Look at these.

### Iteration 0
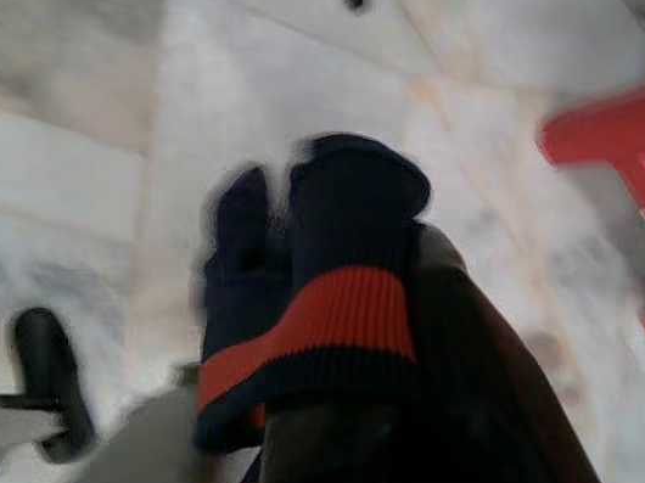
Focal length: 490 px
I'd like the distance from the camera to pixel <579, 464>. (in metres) About 0.076 metres.

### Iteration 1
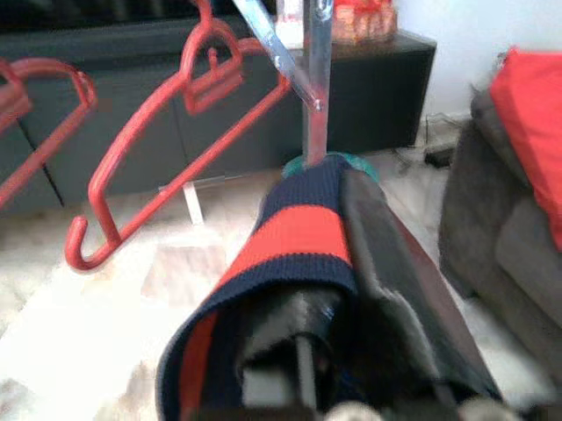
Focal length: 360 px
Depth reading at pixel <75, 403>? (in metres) About 0.777 metres.
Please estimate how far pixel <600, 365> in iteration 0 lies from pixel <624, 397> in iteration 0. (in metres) About 0.056 metres.
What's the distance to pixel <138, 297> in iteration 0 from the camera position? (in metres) About 0.598 metres.
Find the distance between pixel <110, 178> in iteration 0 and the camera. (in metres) About 0.584 metres.
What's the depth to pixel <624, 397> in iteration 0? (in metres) About 0.671 metres.
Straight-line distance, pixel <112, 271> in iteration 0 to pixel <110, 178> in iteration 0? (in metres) About 0.115 metres.
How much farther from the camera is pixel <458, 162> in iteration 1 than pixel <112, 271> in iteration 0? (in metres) 0.250 metres.
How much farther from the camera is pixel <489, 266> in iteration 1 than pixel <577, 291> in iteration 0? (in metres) 0.143 metres.
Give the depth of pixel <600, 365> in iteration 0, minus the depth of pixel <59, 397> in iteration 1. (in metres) -0.127 metres.
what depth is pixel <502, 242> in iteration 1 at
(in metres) About 0.724 metres.
